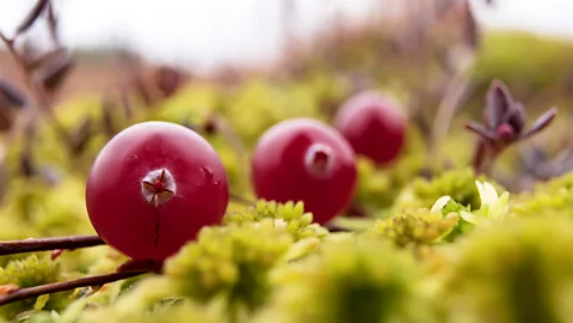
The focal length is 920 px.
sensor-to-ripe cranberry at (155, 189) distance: 3.2 inches
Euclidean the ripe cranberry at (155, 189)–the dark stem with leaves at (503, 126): 1.9 inches
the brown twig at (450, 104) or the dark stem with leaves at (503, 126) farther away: the brown twig
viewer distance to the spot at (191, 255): 2.7 inches
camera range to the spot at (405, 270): 2.4 inches
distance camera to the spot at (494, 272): 2.4 inches
